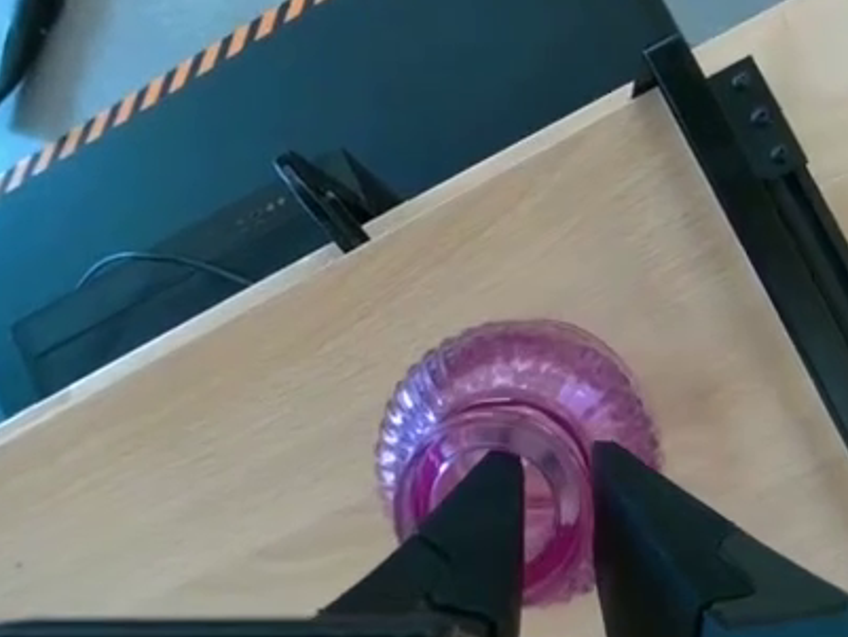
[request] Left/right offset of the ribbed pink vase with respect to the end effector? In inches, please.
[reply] 0.2 inches left
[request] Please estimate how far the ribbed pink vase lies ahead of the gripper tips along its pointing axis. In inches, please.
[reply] 0.5 inches
